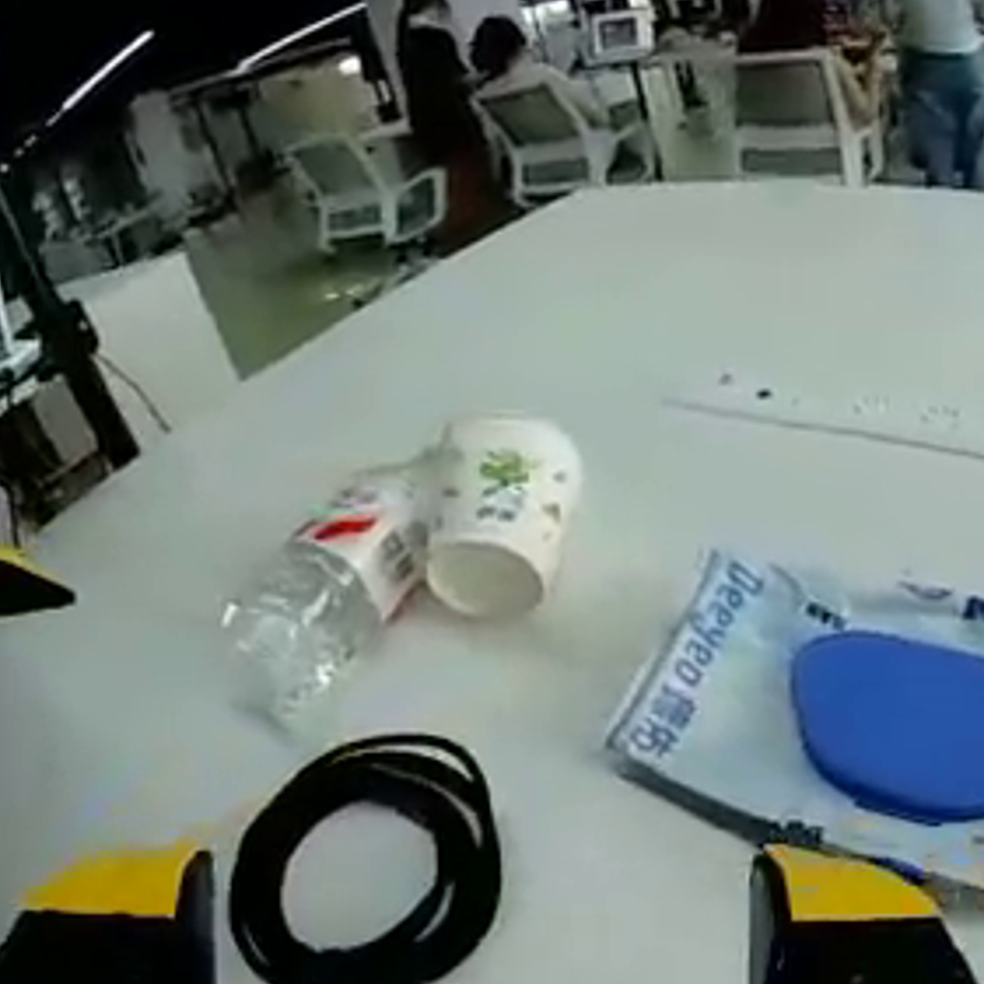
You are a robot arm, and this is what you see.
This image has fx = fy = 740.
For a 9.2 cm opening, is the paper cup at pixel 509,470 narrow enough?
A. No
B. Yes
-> B. Yes
